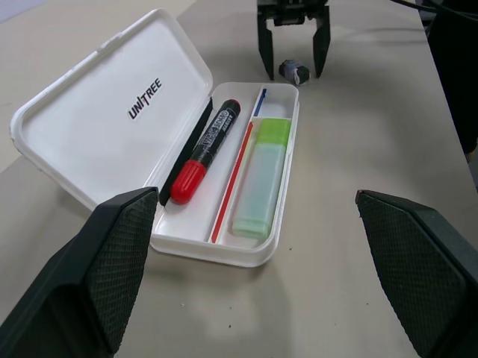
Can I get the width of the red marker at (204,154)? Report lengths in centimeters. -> I'd say 1.7 centimeters.
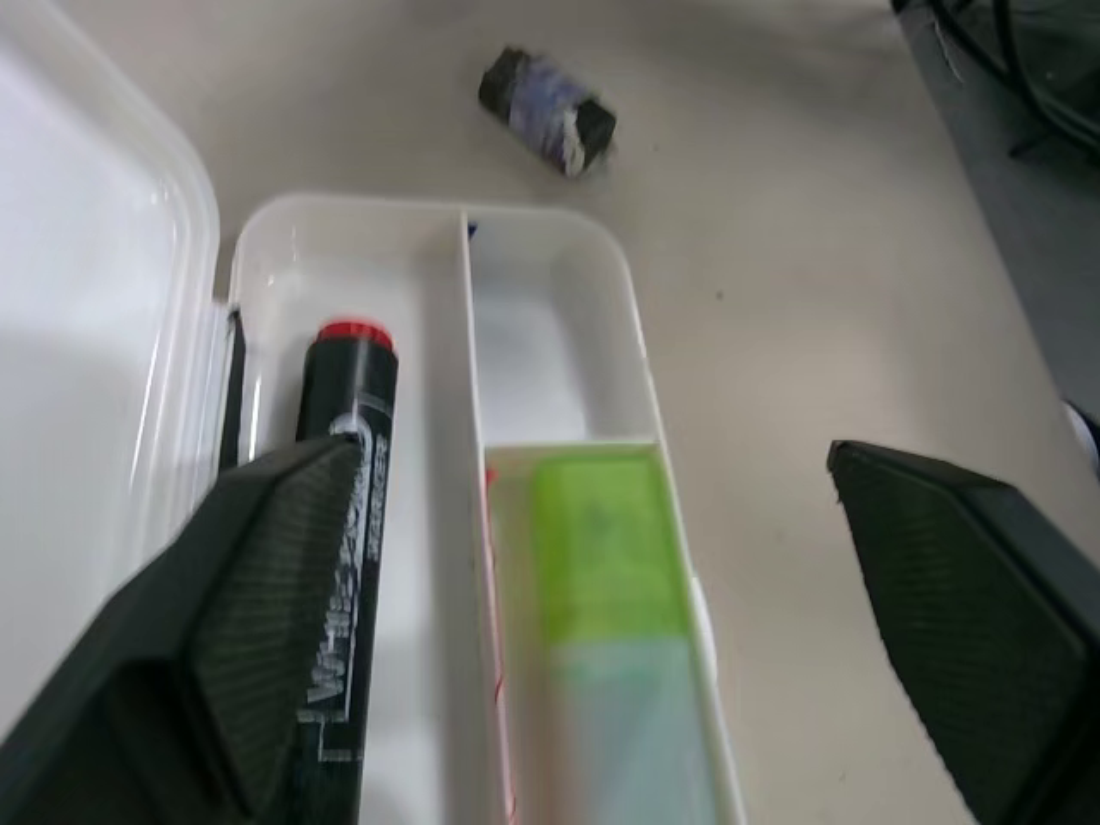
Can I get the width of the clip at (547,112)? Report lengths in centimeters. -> I'd say 2.2 centimeters.
